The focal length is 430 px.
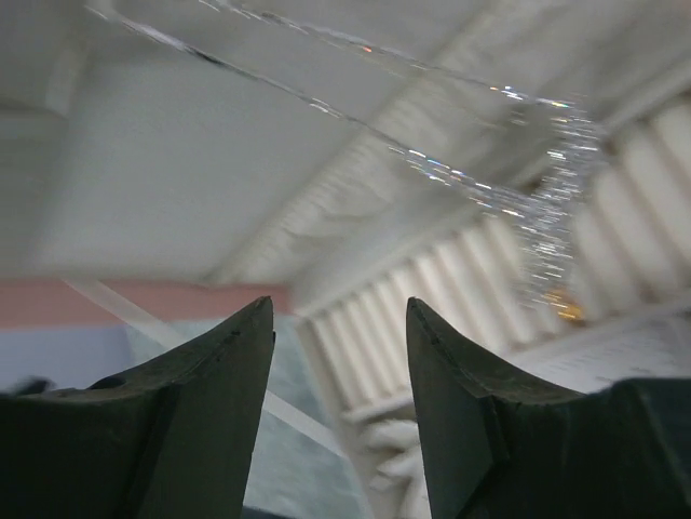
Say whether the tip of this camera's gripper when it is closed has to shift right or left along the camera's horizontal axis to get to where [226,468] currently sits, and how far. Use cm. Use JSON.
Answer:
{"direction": "left", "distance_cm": 2.3}

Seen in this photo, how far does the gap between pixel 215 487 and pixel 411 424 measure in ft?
0.524

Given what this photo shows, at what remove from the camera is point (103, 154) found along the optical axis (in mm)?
124

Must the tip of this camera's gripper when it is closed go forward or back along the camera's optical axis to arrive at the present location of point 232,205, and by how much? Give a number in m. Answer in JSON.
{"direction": "forward", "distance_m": 0.022}

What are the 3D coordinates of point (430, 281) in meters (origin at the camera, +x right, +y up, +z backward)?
(0.035, -0.011, -0.196)

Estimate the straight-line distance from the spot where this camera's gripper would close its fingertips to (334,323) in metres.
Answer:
0.097

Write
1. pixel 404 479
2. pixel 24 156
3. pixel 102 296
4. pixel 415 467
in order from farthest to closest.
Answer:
1. pixel 404 479
2. pixel 415 467
3. pixel 102 296
4. pixel 24 156

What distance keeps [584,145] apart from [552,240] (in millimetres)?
36

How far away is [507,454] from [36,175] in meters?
0.137

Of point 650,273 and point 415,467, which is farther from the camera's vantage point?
point 415,467

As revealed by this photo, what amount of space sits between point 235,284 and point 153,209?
0.264 ft

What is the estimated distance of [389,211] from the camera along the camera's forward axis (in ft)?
0.713

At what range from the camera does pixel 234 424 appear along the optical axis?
9.9 centimetres

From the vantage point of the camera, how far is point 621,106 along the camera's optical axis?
0.466 ft

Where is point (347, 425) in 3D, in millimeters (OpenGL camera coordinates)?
(-4, -95, -239)

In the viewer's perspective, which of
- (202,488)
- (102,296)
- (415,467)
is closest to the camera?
(202,488)

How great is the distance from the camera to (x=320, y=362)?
0.250 m

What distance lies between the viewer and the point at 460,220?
18.7 cm

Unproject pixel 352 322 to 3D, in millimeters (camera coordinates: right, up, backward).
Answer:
(-1, -37, -239)

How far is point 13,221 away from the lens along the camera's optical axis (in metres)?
0.131

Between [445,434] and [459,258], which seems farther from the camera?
[459,258]

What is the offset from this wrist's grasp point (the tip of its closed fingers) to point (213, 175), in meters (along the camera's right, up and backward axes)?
(-0.045, 0.048, -0.002)

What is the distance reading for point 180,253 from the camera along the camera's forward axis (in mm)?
185

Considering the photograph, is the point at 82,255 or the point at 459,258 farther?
the point at 459,258

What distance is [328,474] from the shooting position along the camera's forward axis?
0.379 meters

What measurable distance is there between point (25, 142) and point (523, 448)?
0.131 m

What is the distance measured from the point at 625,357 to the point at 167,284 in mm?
193
